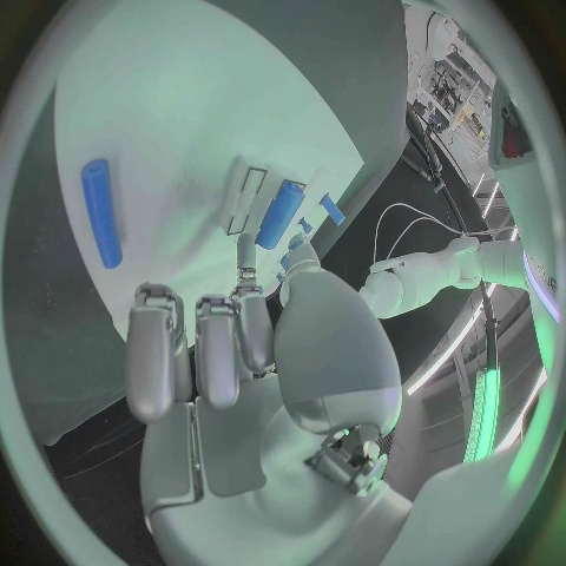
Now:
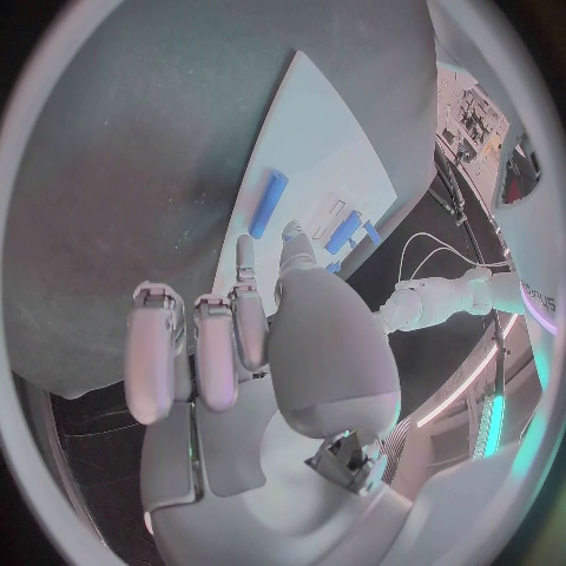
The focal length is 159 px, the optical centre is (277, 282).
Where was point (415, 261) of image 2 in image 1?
[392, 235]
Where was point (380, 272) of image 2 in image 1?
[354, 251]
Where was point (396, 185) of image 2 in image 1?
[361, 146]
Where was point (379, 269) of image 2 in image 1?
[352, 247]
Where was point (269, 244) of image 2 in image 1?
[163, 261]
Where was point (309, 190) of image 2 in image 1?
[188, 167]
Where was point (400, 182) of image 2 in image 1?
[366, 142]
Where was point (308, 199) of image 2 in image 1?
[195, 182]
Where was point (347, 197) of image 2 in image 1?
[278, 164]
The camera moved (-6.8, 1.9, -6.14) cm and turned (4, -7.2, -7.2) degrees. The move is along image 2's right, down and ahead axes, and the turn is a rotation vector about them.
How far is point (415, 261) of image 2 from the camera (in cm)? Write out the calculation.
Match in image 1: (392, 235)
Lens distortion: too large to triangulate
Estimated depth: about 57.9 cm
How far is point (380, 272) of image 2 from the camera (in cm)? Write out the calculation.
Match in image 1: (354, 251)
Lens distortion: too large to triangulate
Estimated depth: about 72.1 cm
